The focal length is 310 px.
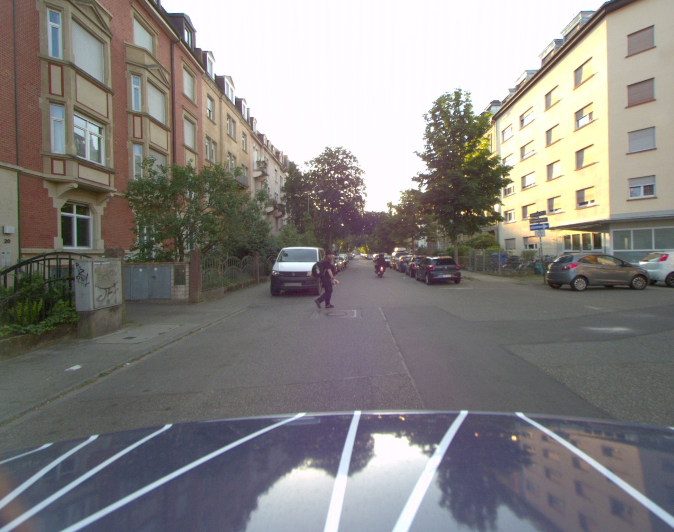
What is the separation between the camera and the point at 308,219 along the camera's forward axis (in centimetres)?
3482

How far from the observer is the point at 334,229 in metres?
37.2

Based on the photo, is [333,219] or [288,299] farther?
[333,219]

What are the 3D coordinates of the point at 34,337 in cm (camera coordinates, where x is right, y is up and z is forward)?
(-493, -116, 560)

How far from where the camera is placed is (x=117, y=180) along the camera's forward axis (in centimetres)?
1567

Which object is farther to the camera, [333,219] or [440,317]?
[333,219]

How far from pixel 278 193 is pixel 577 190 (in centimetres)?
3548

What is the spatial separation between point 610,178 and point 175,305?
24165 millimetres

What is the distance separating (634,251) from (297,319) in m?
20.8

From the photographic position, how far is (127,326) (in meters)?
8.00

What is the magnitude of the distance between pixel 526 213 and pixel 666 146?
11892mm

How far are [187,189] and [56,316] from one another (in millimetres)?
7557

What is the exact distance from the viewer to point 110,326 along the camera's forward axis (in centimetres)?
672

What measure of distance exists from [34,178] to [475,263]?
78.3 ft

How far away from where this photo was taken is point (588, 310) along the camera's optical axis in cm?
822

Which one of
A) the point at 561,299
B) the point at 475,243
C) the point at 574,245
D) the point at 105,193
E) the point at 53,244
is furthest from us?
the point at 475,243

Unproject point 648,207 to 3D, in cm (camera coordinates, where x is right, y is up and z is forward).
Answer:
(1801, 339, 1678)

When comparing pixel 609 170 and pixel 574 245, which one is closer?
pixel 609 170

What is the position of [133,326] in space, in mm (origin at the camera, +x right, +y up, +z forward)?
(-4815, -1436, 7963)

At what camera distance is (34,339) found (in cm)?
558

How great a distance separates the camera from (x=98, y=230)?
14.6 meters

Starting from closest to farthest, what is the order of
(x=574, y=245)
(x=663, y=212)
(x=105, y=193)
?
(x=105, y=193), (x=663, y=212), (x=574, y=245)

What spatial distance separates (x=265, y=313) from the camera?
9.78 meters
